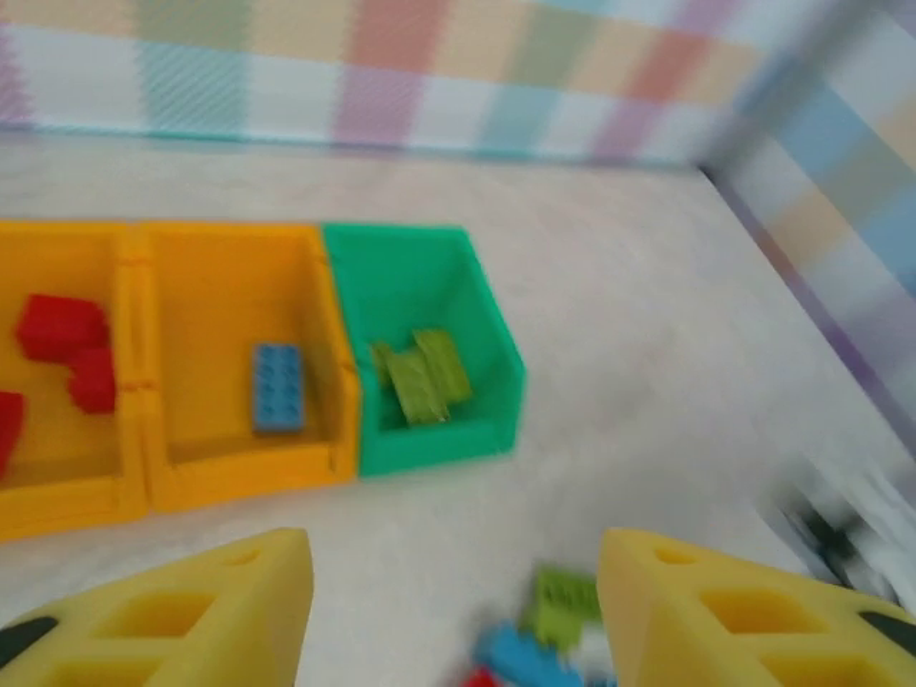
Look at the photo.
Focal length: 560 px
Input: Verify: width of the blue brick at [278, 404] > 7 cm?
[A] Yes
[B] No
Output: [B]
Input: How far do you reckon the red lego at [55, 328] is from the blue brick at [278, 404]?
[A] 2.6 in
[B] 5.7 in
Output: [B]
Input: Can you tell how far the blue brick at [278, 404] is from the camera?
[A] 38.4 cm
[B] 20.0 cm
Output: [A]
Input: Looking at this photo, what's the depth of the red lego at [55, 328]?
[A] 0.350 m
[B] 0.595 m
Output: [A]
